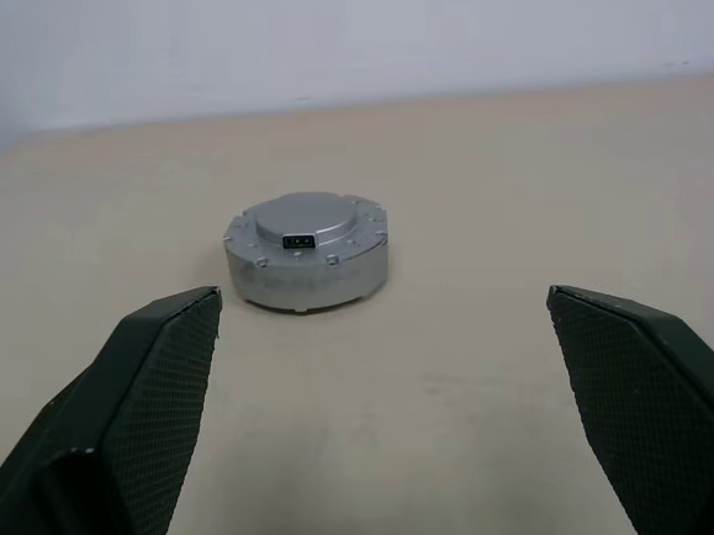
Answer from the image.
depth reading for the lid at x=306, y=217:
24.4 cm
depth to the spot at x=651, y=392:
7.0 cm
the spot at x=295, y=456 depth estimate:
16.0 cm
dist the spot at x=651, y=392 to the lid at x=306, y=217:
19.2 cm
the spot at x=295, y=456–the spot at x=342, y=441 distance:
1.6 cm
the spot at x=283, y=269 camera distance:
22.5 cm
